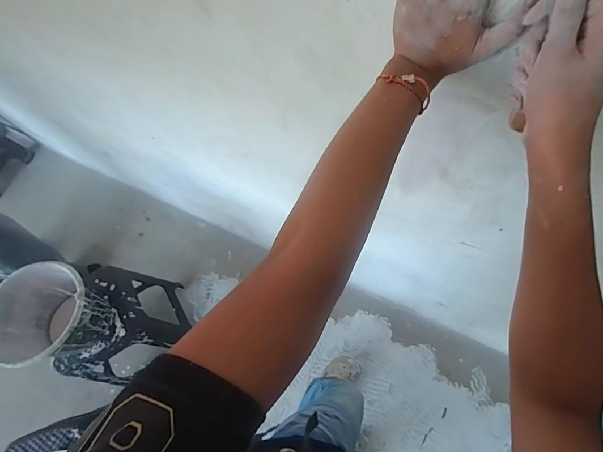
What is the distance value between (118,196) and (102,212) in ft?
0.382

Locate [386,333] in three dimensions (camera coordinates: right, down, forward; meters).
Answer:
(0.347, 0.437, 1.378)

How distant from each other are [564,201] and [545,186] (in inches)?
0.79

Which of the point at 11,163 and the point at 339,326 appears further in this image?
the point at 11,163

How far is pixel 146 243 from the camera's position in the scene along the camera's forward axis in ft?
5.745

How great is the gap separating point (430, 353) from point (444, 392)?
0.464 ft

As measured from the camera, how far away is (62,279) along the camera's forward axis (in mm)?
1109

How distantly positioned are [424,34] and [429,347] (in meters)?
1.251

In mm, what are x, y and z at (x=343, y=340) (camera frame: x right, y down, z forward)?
(175, 465, 1396)

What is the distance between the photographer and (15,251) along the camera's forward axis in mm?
1452

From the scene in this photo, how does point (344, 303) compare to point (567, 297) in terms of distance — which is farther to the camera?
point (344, 303)

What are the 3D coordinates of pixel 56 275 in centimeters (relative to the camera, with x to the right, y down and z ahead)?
(-71.9, 14.8, 109.5)

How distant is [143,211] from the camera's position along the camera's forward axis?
1.717 metres

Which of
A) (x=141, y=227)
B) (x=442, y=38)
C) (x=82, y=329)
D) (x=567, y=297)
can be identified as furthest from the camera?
(x=141, y=227)

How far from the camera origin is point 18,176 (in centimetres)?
201.5

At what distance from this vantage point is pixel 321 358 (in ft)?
4.510

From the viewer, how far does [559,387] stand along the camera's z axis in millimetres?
284

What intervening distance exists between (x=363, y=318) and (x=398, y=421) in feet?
1.285

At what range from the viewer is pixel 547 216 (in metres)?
0.278

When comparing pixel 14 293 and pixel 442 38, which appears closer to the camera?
pixel 442 38

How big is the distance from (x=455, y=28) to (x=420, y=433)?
134.4 centimetres

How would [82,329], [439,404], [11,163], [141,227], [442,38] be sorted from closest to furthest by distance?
[442,38], [82,329], [439,404], [141,227], [11,163]

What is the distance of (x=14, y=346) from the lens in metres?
1.077
